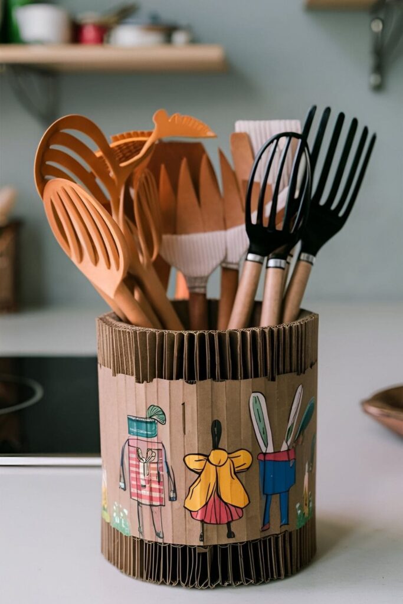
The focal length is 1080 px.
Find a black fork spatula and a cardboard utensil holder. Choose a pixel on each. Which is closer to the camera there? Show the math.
Black fork spatula: at (330, 208), depth ~ 74.1 cm
Cardboard utensil holder: at (208, 450), depth ~ 65.4 cm
Comparison: 65.4 < 74.1
Answer: cardboard utensil holder
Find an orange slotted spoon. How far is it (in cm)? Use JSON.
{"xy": [92, 243], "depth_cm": 69.5}
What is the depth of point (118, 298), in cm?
68.9
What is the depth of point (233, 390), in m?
0.651
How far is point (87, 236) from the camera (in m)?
0.688
